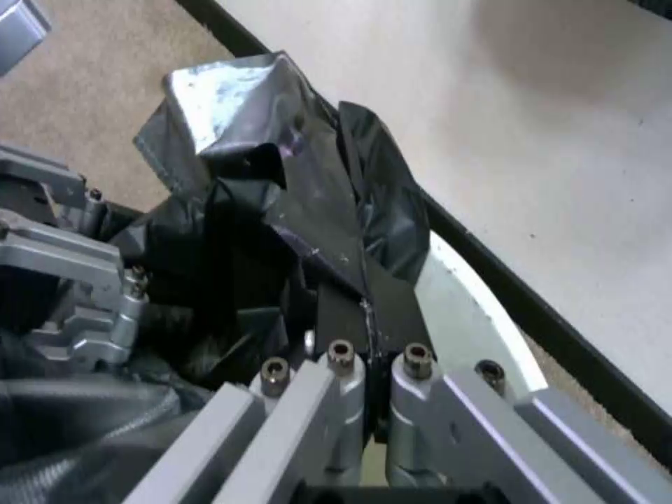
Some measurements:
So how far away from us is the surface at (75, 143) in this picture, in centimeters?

51.1 centimeters

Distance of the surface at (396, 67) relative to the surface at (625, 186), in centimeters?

30.0 centimeters

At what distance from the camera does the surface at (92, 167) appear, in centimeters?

50.0 centimeters

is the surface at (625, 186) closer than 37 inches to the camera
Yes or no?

yes

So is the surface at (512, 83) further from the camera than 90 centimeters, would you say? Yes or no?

no

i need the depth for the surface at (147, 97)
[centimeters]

57.8 centimeters

